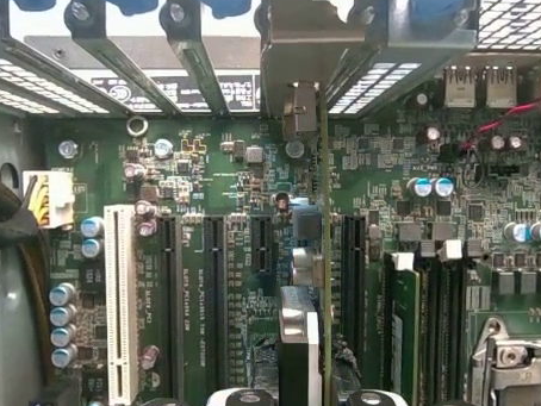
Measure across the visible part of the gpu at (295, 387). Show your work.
Physical size ~ 1.1 cm
Endpoints: (279, 387), (321, 387)
Apparent size = 321 - 279 = 42 px
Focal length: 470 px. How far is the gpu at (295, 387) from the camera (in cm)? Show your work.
Distance from the camera = focal length * physical size / apparent size = 470 * 1.1 / 42 = 12.3 cm
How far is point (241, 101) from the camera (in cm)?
20.1
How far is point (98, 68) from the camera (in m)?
0.136
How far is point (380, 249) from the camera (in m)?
0.214
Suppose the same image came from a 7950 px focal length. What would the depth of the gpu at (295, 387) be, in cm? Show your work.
Distance from the camera = focal length * physical size / apparent size = 7950 * 1.1 / 42 = 208.2 cm
